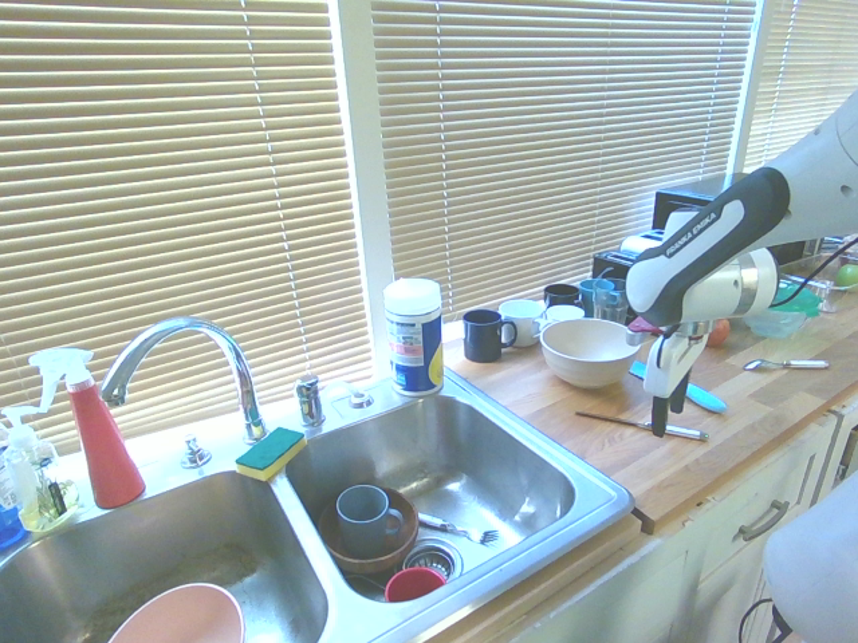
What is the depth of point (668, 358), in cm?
72.5
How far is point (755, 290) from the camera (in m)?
0.63
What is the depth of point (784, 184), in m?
0.47
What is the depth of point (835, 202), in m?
0.45
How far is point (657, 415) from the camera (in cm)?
80.6
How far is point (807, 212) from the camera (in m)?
0.47
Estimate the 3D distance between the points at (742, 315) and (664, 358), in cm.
11.2
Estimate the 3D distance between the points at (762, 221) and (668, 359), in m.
0.28
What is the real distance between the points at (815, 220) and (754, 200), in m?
0.05
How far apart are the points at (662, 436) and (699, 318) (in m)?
0.25
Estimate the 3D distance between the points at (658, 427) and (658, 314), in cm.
26.1
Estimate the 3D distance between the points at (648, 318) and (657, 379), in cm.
13.1
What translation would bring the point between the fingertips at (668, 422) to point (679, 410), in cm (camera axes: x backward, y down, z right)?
-2.3, -1.6, 2.8
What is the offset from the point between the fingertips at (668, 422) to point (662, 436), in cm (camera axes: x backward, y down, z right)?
4.0, 1.3, -2.6
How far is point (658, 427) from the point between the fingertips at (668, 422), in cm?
5.4
